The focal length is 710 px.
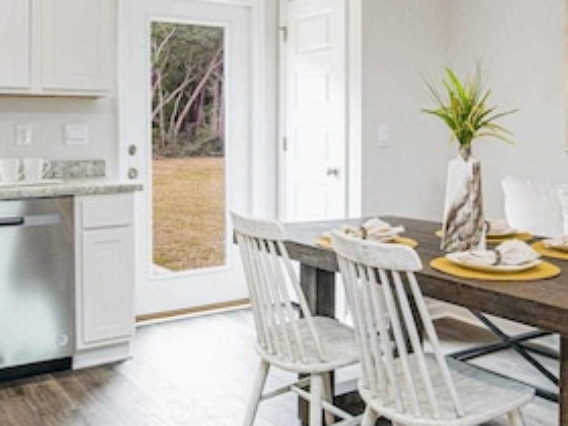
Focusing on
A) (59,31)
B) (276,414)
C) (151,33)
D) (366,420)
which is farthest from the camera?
(151,33)

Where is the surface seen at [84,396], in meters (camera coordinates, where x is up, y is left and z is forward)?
(-0.83, 0.91, 3.37)

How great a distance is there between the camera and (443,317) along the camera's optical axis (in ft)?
14.9

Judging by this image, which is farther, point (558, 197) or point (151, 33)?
point (151, 33)

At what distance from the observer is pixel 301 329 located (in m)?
2.74

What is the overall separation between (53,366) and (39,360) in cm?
10

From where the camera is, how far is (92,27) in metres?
3.83

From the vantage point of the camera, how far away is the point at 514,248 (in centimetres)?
220

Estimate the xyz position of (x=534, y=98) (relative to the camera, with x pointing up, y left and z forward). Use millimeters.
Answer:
(660, -1440, 3966)

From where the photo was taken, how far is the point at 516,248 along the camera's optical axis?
7.21ft

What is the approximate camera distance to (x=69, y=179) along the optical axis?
4.12 meters

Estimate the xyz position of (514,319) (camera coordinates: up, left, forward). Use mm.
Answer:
(-278, -613, 1898)

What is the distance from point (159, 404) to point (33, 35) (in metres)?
1.97

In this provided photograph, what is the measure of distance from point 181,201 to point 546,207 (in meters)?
2.29

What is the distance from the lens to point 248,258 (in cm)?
247

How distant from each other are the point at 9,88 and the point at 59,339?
4.29 feet

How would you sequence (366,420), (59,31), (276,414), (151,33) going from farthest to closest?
(151,33), (59,31), (276,414), (366,420)

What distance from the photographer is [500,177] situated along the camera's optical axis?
424 cm

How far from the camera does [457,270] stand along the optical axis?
215 cm

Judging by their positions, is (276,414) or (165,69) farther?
(165,69)

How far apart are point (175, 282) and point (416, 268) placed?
3.09 meters

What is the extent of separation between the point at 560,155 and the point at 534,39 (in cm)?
68
